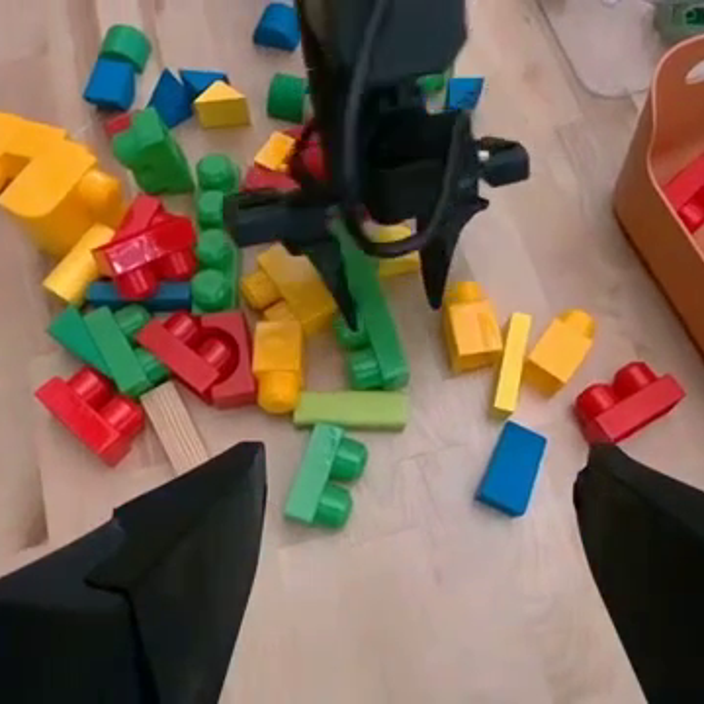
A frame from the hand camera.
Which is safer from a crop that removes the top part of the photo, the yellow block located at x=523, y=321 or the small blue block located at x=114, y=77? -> The yellow block.
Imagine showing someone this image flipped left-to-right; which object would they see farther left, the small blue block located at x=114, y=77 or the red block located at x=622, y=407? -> The red block.
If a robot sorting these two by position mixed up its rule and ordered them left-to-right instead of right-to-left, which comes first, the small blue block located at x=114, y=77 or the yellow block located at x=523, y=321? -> The small blue block.
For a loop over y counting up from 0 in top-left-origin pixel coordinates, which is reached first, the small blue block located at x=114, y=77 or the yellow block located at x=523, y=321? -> The small blue block.
